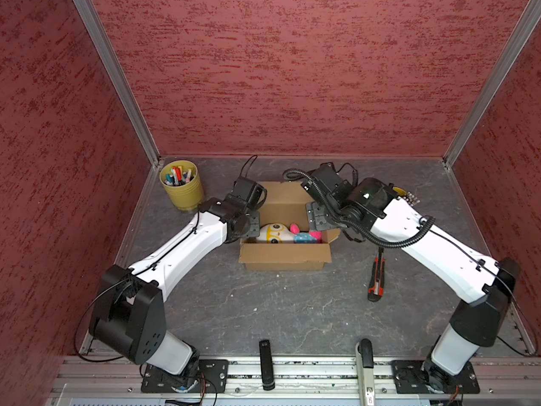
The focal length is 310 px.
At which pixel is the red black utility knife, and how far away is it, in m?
(377, 288), 0.893 m
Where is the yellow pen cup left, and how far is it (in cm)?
(181, 178), 100.7 cm
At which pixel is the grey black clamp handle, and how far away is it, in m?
(364, 356), 0.743 m
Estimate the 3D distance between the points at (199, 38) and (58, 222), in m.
0.612
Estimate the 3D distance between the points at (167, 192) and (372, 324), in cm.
72.5
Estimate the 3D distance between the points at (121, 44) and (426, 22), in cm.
88.3
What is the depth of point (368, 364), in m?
0.735
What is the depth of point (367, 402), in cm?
69.5
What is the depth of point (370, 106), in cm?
107.1
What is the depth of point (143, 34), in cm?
89.2
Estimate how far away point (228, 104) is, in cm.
106.2
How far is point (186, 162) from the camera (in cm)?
100.5
